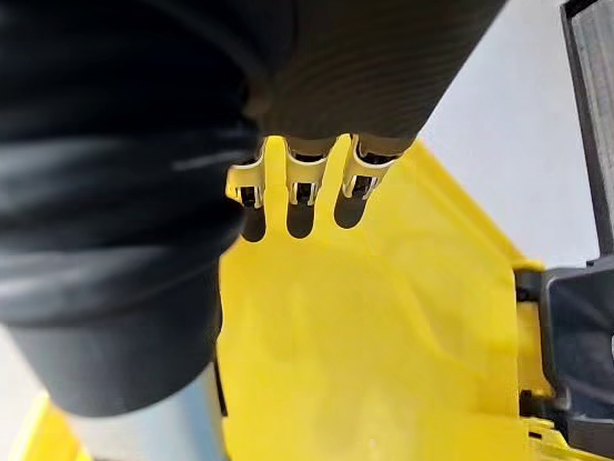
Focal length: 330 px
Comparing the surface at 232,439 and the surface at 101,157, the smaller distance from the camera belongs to the surface at 101,157.
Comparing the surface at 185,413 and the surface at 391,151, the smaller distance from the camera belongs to the surface at 185,413.
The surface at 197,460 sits 64 millimeters from the camera.
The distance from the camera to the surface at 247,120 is 58 millimeters.
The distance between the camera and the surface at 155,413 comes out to 56 millimeters.
